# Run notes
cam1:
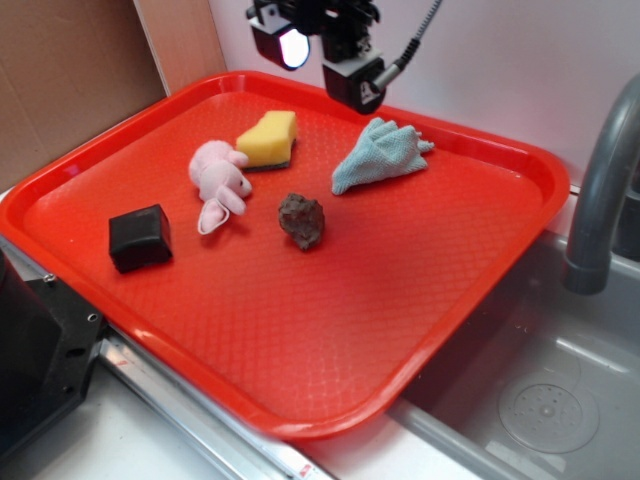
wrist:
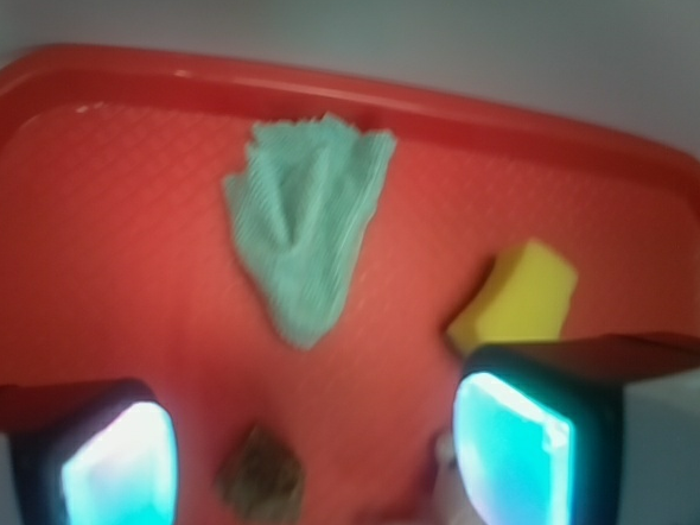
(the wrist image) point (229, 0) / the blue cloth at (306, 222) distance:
8.3 cm
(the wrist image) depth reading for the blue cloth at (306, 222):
13.4 cm
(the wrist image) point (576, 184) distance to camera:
20.1 cm
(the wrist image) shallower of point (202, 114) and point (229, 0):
point (229, 0)
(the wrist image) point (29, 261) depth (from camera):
14.0 cm
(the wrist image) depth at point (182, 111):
16.1 cm
